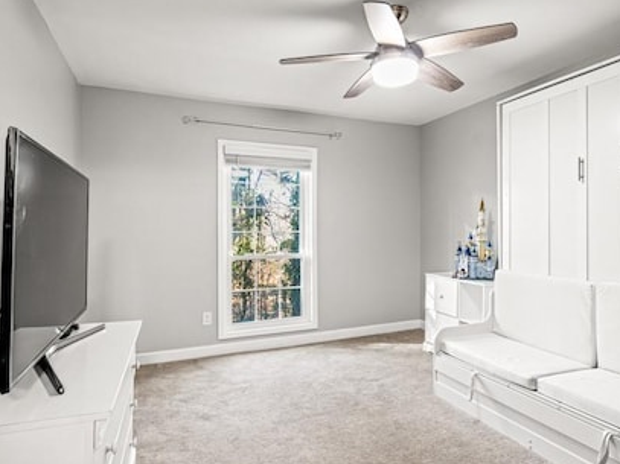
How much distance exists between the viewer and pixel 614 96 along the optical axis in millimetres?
2589

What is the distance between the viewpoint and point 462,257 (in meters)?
4.17

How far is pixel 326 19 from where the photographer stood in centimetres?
263

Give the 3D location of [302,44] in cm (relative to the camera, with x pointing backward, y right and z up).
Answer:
(-301, -4, 129)

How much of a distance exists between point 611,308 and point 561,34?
1.78m

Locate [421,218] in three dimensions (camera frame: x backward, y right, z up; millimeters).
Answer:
(-5255, 1381, 171)

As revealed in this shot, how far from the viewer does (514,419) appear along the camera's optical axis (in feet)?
7.93

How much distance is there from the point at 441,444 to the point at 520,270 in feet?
5.21

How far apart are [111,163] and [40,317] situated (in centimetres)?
284

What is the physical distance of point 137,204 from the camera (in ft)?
13.5

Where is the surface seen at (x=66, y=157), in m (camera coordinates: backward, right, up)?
(-3.38, -1.77, 0.55)

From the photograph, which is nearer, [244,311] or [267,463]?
[267,463]

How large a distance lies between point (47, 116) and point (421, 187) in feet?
12.5

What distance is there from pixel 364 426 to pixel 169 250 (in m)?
2.48

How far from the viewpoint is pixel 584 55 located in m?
3.04

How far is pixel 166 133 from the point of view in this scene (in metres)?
4.22

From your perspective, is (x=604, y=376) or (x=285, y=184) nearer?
(x=604, y=376)

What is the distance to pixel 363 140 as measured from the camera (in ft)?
16.3

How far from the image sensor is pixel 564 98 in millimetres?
2934

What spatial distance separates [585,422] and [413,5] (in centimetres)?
236

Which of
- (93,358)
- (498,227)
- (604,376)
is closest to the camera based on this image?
(93,358)

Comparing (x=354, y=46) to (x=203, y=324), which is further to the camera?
(x=203, y=324)

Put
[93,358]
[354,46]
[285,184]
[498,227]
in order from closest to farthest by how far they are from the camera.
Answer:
1. [93,358]
2. [354,46]
3. [498,227]
4. [285,184]
